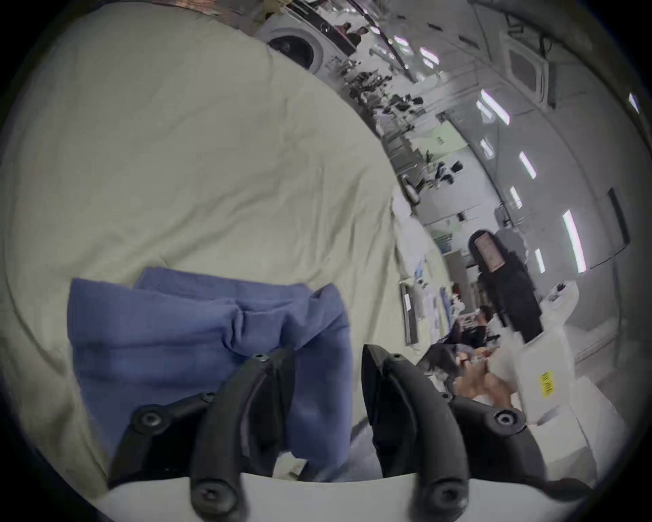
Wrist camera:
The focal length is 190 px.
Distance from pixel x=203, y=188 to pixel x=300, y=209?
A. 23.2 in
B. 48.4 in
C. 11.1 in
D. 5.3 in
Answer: D. 5.3 in
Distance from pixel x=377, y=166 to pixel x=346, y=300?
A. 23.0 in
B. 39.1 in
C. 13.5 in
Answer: A. 23.0 in
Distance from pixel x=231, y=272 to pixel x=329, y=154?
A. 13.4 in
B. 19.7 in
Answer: A. 13.4 in
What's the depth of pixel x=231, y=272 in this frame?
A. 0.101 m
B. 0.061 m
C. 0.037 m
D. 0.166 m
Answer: D. 0.166 m
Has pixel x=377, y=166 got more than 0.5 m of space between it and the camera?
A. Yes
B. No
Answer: A. Yes
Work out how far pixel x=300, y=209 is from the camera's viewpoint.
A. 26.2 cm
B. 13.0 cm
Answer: A. 26.2 cm
